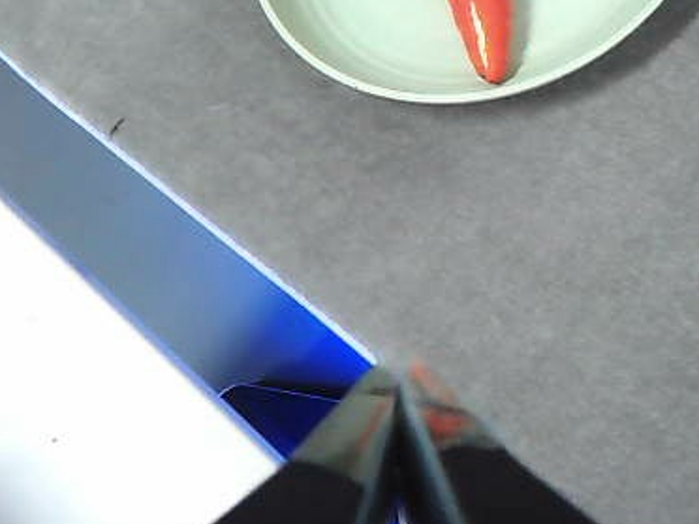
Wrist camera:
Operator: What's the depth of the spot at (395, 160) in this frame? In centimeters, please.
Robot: 35.3 centimeters
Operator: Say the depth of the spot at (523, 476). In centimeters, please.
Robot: 9.4 centimeters
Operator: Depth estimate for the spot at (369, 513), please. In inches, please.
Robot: 3.9 inches
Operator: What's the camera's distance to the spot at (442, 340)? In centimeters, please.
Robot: 32.5 centimeters
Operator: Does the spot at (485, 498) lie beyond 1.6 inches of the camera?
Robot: yes
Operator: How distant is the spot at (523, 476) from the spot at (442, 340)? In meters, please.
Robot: 0.231 meters
